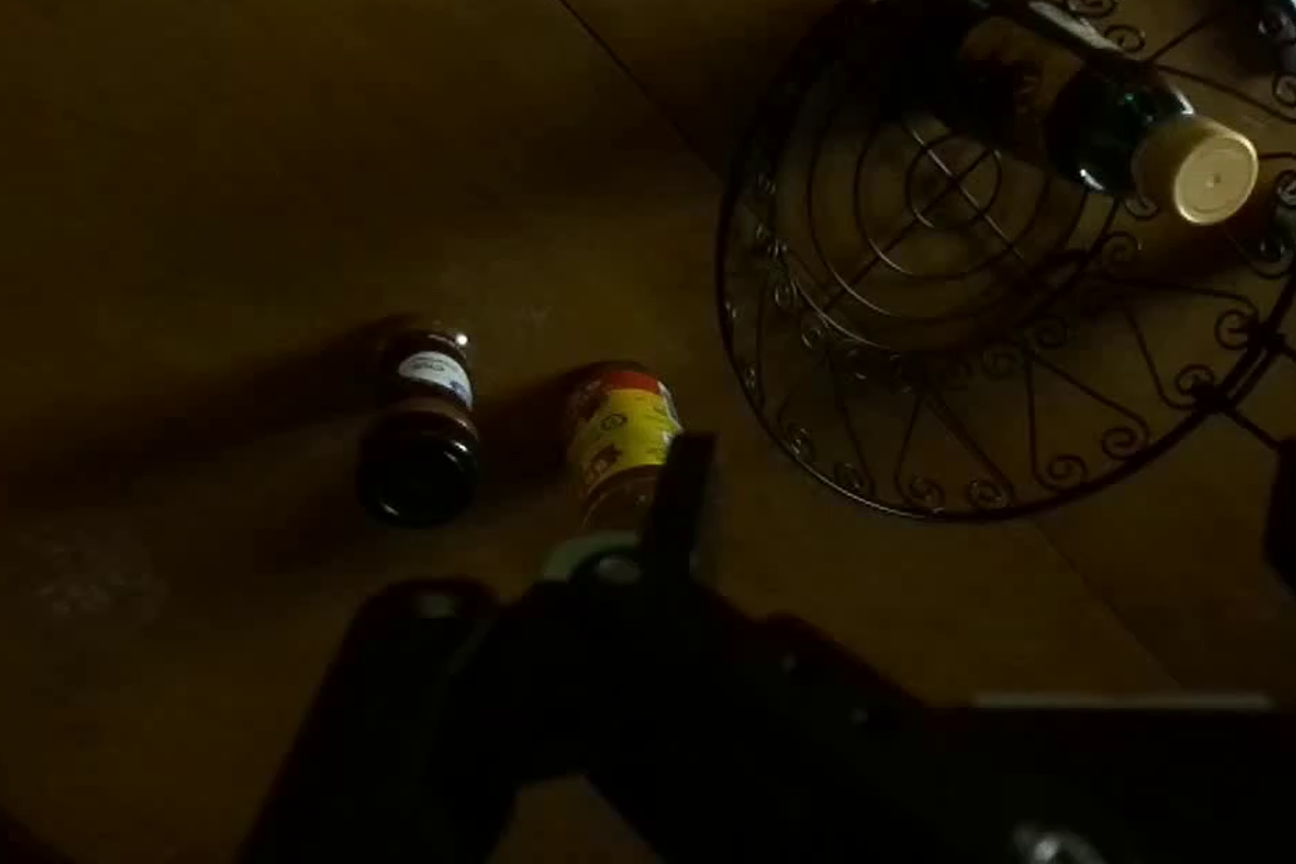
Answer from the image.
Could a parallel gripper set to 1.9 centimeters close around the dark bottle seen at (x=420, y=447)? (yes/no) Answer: No.
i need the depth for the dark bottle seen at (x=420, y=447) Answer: 0.424 meters.
